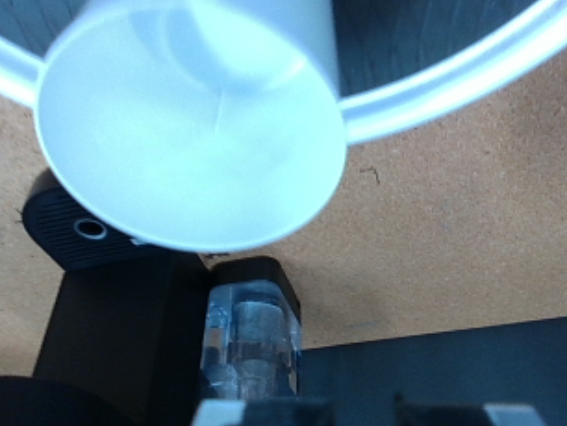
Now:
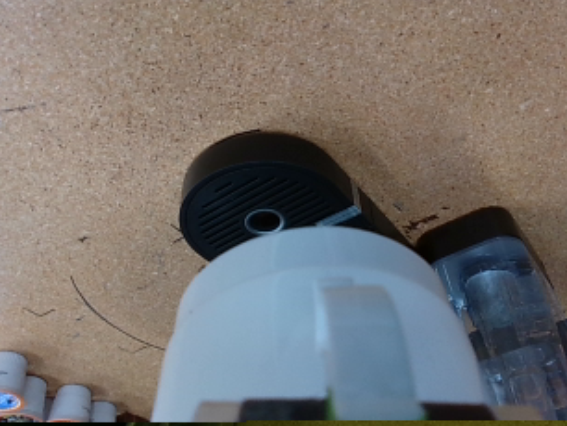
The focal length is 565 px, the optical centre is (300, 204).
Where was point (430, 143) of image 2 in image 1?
hidden
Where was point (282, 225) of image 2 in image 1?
[105, 233]
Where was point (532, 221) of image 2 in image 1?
[295, 273]
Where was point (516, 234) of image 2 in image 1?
[277, 280]
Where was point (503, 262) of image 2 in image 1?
[264, 297]
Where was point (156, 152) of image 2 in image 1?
[16, 155]
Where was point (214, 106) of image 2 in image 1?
hidden
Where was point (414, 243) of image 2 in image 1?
[209, 268]
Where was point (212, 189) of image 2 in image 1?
[53, 196]
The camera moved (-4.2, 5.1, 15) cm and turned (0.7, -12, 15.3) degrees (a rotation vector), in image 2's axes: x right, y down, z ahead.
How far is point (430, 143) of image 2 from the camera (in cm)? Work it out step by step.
Same point in image 1: hidden, so can't triangulate
Depth: about 38.8 cm
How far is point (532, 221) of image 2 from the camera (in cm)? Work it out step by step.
Same point in image 1: (295, 273)
Lens distortion: small
Corrected for the turn = (295, 273) rotated by (-0.7, 12, -15.3) degrees = (434, 264)
Disparity in x = 434 - 532 = -98 px
Pixels from centre = 434 - 300 = 134 px
Depth = (focal length * move right - pixels from centre * move ahead) / disparity = (565 * (-4.2) - 134 * 15) / (-98) = (-2373 - 2010) / (-98) = -4383 / (-98) = 44.7 cm
